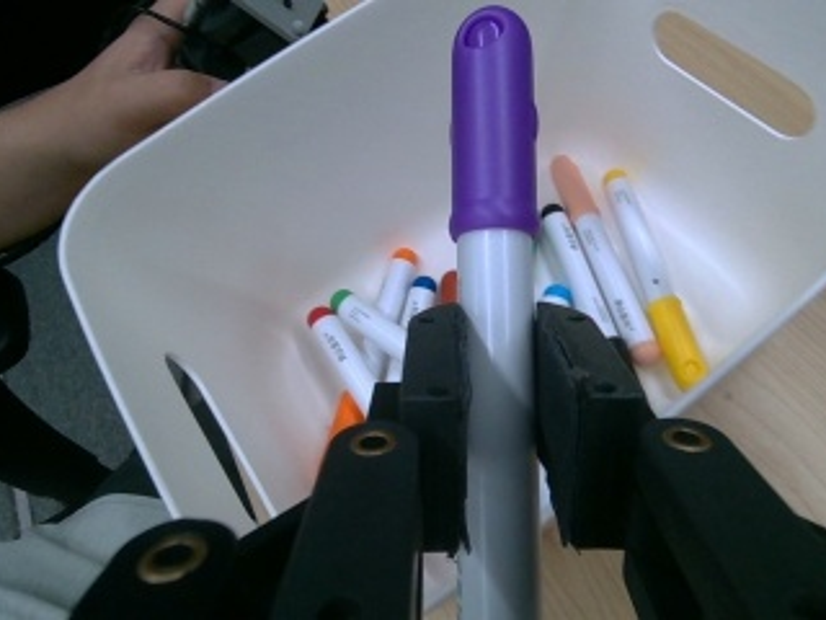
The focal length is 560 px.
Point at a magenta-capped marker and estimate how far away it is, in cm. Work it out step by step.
Location: (494, 120)
Edge pixels: (453, 122), (538, 122)
Size in pixels = 538 − 453 = 85 px
Physical size ≈ 1.6 cm
Distance = focal length × physical size ÷ size in pixels = 560 × 1.6 ÷ 85 = 10.5 cm
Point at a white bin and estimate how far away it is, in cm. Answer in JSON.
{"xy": [251, 213], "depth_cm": 24.3}
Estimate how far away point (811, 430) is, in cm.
26.4
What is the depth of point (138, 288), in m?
0.205
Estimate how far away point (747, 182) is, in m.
0.266
